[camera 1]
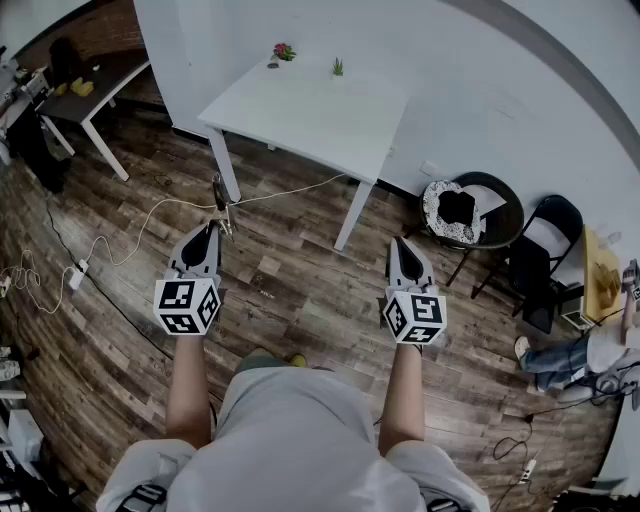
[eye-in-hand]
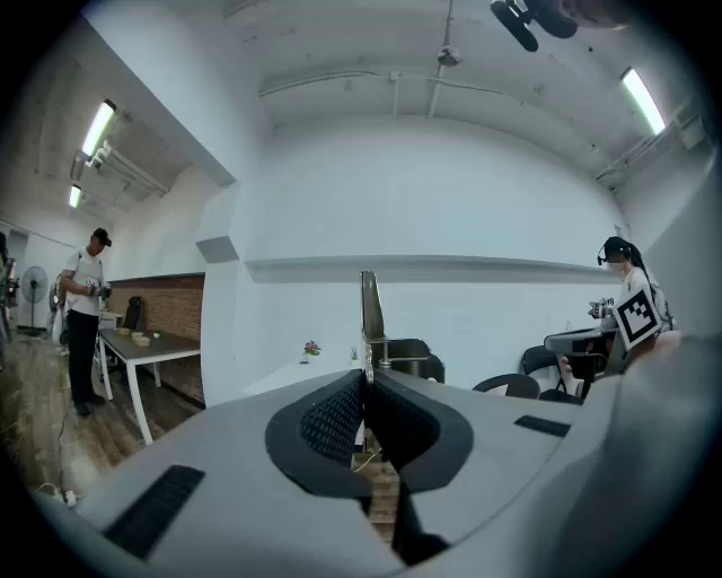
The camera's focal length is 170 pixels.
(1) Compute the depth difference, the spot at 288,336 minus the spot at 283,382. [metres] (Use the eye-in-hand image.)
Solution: 0.48
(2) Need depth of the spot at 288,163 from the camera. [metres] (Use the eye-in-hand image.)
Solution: 1.35
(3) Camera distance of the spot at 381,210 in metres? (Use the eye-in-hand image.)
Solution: 1.20
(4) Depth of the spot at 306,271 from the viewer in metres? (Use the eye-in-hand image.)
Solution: 1.34
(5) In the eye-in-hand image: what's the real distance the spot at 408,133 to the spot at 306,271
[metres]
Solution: 1.69
